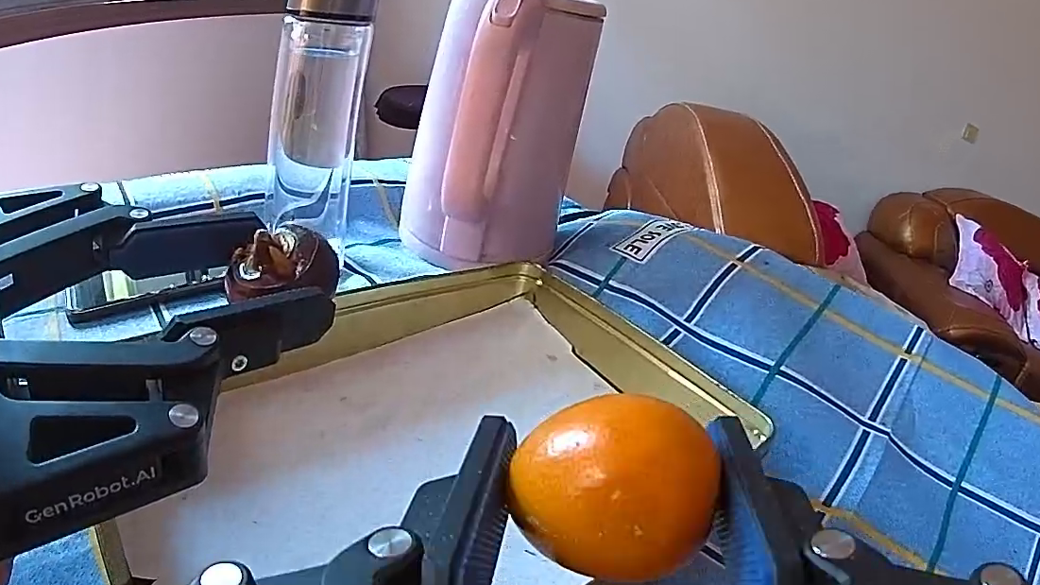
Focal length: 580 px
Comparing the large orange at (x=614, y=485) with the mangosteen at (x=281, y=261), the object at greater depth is the mangosteen.
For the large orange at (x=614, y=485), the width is 37 mm.
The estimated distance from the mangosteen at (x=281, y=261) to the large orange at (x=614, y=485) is 129 mm.
